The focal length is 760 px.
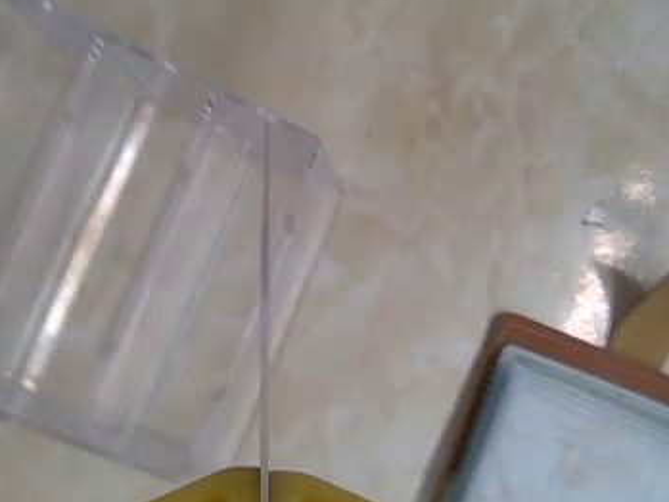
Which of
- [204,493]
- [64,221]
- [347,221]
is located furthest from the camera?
[347,221]

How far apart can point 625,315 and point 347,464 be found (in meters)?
0.112

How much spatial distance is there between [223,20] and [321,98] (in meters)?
0.043

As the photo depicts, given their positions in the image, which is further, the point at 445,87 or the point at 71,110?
the point at 445,87

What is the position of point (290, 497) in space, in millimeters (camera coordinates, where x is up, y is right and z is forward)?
(-27, -5, 82)

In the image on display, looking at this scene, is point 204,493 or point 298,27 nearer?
point 204,493

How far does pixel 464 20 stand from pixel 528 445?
149 millimetres

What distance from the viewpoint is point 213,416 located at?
24.6 centimetres

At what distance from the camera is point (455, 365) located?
0.871ft

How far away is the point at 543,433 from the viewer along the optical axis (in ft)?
0.834

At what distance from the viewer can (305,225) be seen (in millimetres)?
257

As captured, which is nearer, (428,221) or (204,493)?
(204,493)

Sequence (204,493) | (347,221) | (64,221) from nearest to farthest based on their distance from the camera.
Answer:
(204,493)
(64,221)
(347,221)

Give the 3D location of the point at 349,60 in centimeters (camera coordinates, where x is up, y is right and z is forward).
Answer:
(6.7, 0.5, 26.5)

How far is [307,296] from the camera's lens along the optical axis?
0.256m

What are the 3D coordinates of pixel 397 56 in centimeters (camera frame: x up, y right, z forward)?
(6.9, 2.2, 26.9)

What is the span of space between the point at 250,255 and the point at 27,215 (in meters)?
0.074

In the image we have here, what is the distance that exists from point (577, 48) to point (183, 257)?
0.163 metres

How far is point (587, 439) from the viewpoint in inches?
10.13

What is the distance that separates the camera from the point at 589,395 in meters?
0.263

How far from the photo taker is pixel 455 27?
0.275 m

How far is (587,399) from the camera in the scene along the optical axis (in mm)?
261

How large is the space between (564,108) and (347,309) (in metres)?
0.109
